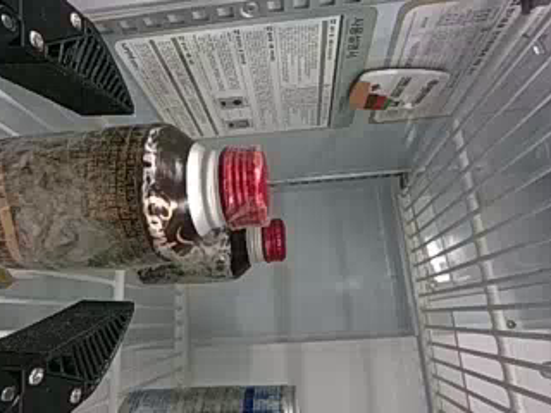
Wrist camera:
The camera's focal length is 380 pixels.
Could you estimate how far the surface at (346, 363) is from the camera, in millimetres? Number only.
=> 420
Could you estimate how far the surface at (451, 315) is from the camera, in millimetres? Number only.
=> 350
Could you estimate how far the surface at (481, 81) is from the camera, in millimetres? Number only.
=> 262
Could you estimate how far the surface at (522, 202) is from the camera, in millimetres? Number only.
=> 460
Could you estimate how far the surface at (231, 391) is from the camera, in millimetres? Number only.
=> 284
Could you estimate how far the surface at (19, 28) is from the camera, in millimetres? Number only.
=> 104
